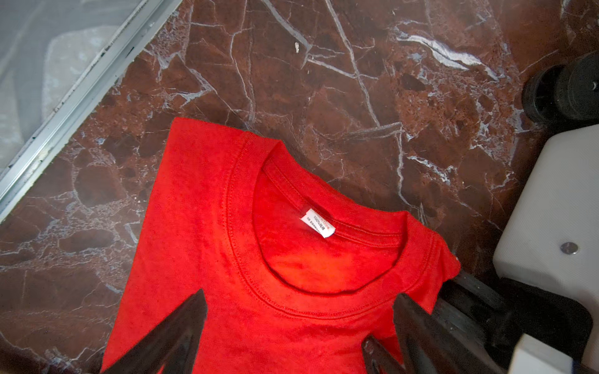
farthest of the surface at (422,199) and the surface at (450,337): The surface at (422,199).
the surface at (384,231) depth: 184 mm.
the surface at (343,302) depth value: 177 mm.
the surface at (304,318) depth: 175 mm.
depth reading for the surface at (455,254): 227 mm.
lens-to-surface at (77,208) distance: 174 mm.
